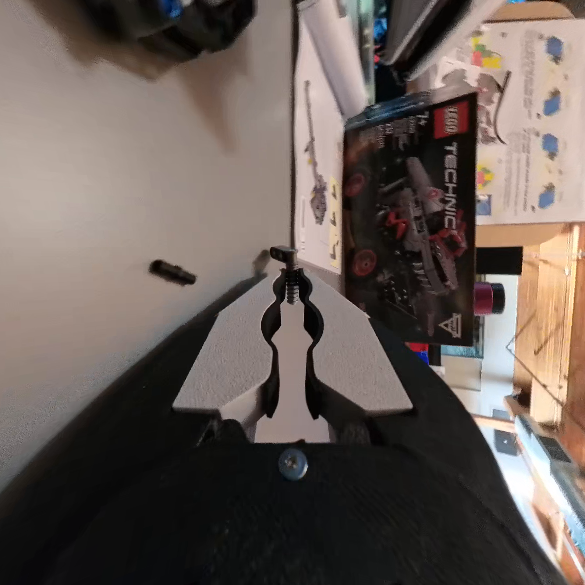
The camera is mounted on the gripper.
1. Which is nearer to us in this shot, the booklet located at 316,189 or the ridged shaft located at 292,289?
Of the booklet located at 316,189 and the ridged shaft located at 292,289, the one in front from the camera's view is the ridged shaft.
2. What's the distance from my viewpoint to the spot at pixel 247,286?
The spot at pixel 247,286 appears at a camera distance of 13.7 centimetres.
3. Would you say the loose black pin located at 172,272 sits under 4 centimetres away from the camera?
Nope
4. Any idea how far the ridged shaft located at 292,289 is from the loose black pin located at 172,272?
A string stretched from the ridged shaft located at 292,289 to the loose black pin located at 172,272 would measure 7.0 centimetres.
